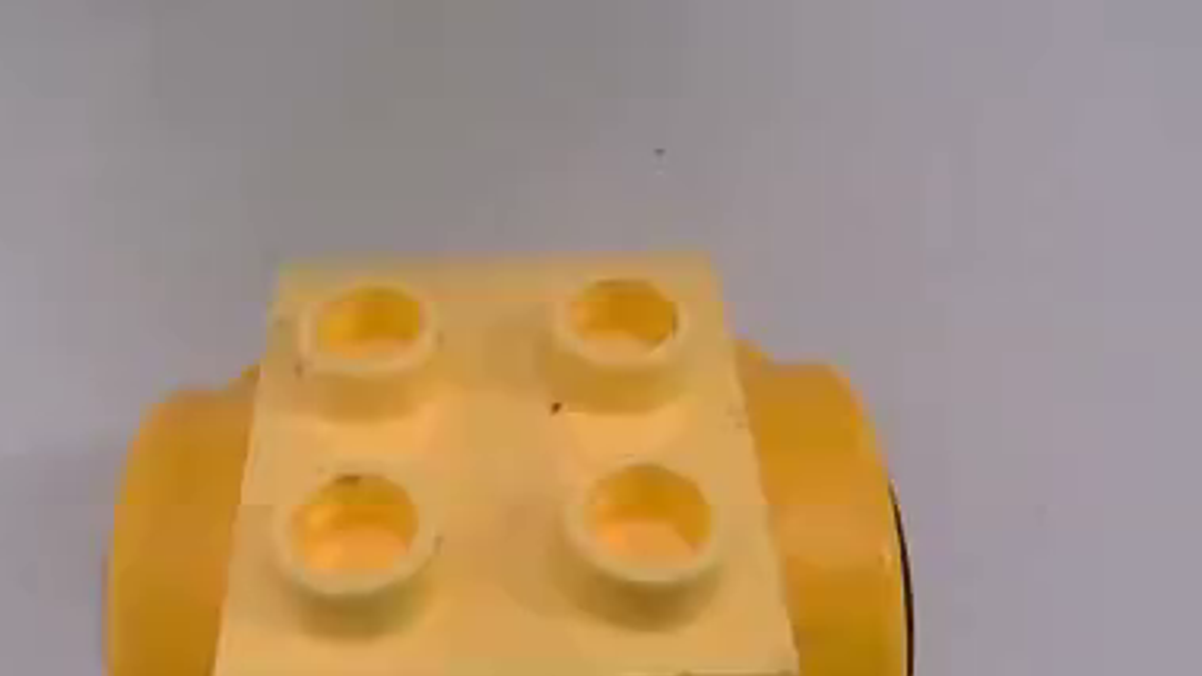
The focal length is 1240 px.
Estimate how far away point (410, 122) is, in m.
0.162
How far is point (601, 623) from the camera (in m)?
0.068
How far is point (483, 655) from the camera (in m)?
0.067
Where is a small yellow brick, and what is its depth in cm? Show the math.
Position in the image: (505, 623)
Edge pixels: (233, 555), (772, 545)
Size in pixels = √((772 - 233)² + (555 - 545)²) = 539 px
Real size ≈ 3.1 cm
Distance from the camera = focal length × real size / size in pixels = 1240 × 3.1 / 539 = 7.1 cm
